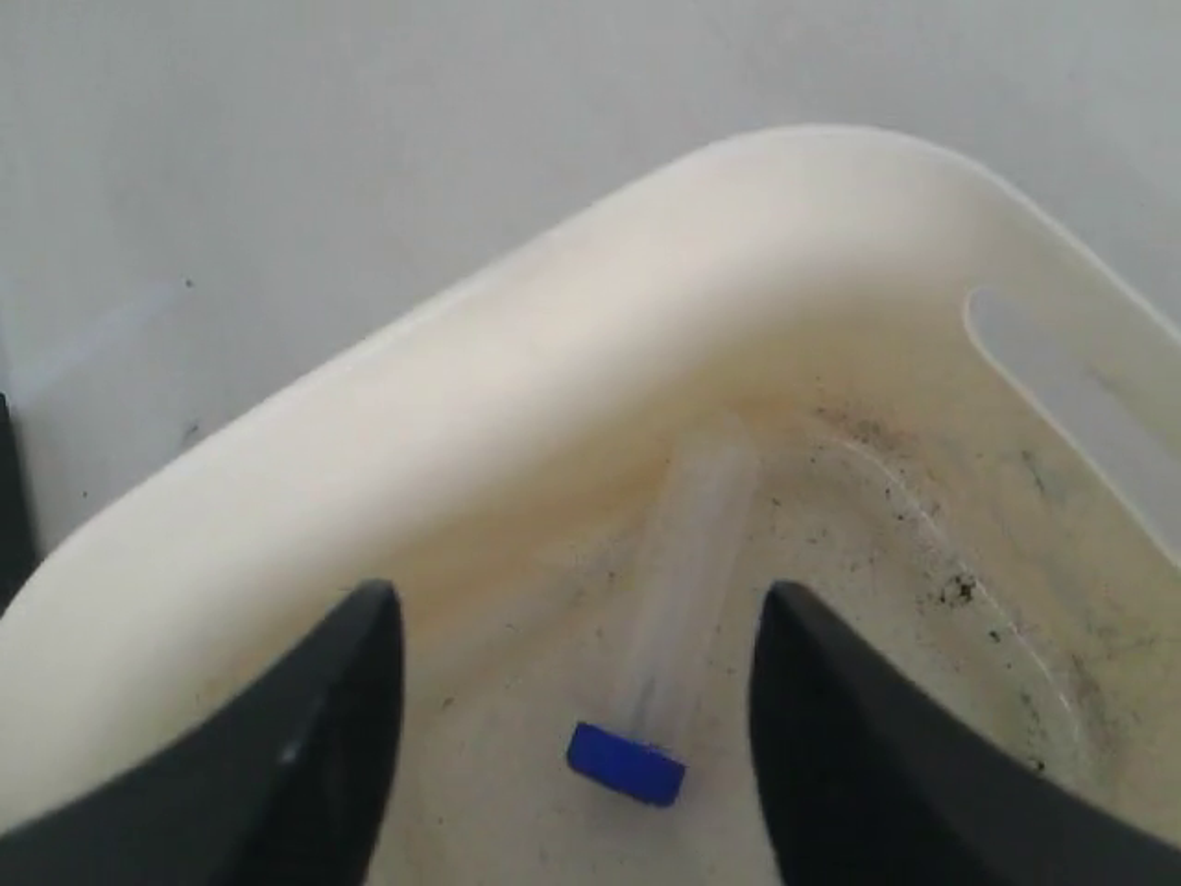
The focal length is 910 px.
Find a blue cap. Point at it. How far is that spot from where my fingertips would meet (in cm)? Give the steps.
Where the fingertips would meet: at (583, 645), depth ≈ 12.0 cm
Blue cap: at (628, 765), depth ≈ 27.9 cm
Forward = object depth - fingertip depth = 27.9 - 12.0 = 15.9 cm
Right of the fingertips ≈ 1.3 cm
Down from the fingertips ≈ 7.8 cm
Straight-line distance = √(forward² + right² + down²) = √(15.9² + 1.3² + 7.8²) = 17.8 cm
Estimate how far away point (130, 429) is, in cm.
39.6
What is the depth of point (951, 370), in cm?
23.0
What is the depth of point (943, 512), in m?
0.285
